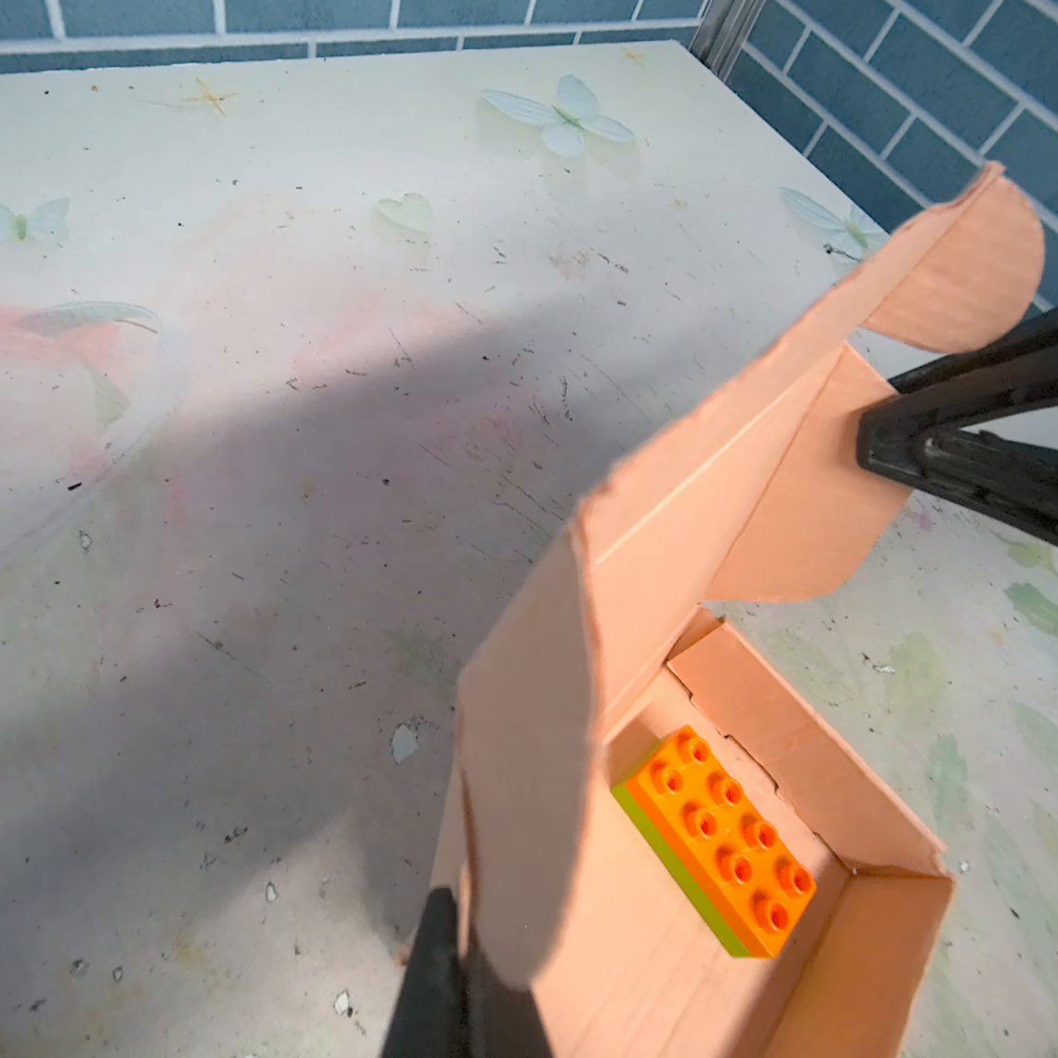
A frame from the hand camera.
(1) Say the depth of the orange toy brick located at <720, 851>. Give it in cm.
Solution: Approx. 21.2 centimetres.
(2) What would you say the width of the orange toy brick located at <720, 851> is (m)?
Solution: Approx. 0.036 metres.
